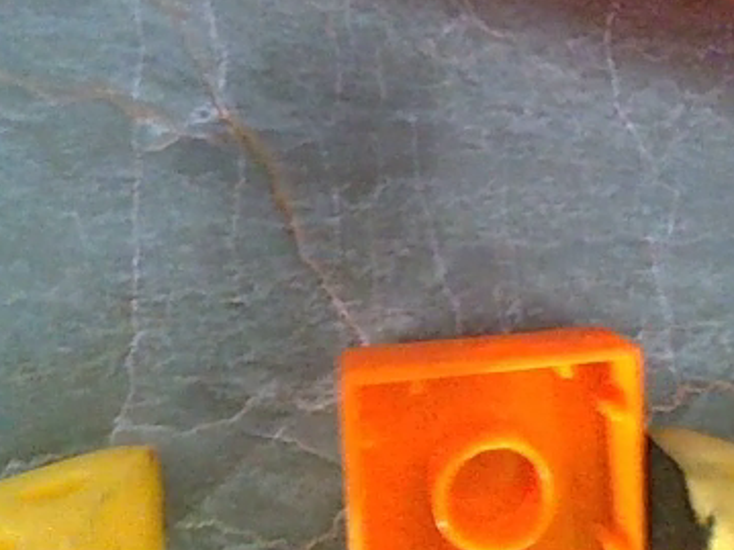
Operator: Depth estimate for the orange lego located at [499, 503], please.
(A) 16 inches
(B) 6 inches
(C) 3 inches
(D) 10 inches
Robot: C
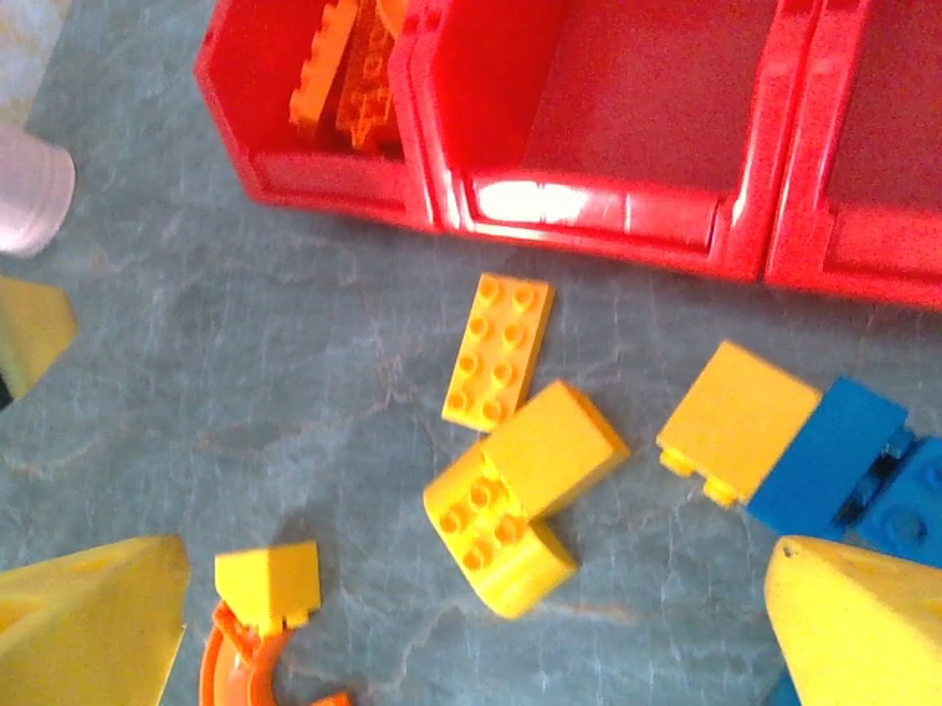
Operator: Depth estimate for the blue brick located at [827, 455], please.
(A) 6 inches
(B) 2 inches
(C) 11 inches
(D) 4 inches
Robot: A
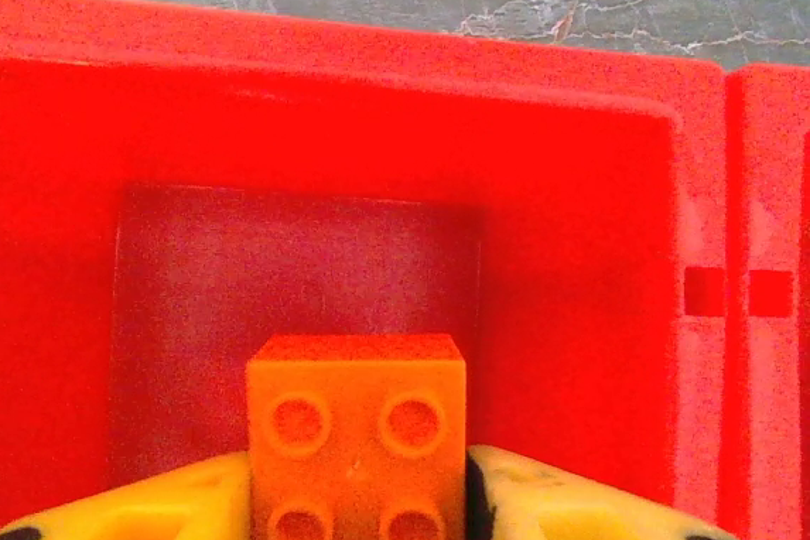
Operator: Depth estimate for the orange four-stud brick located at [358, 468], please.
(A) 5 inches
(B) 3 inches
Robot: B
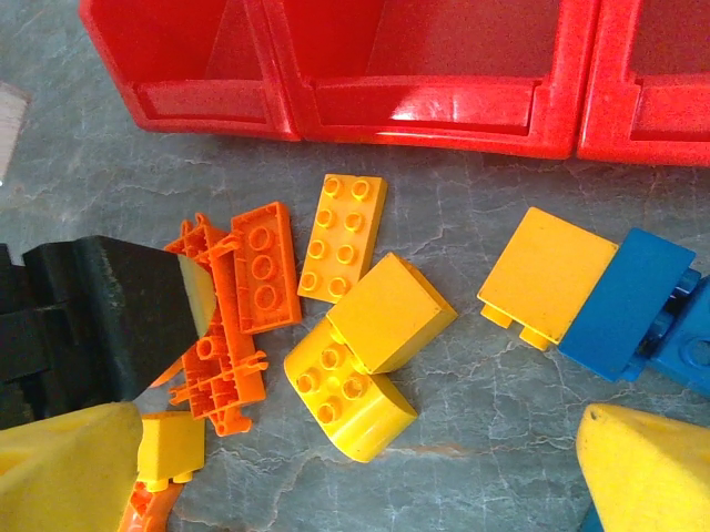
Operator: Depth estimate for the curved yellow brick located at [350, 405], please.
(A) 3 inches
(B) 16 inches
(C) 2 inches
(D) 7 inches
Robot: D
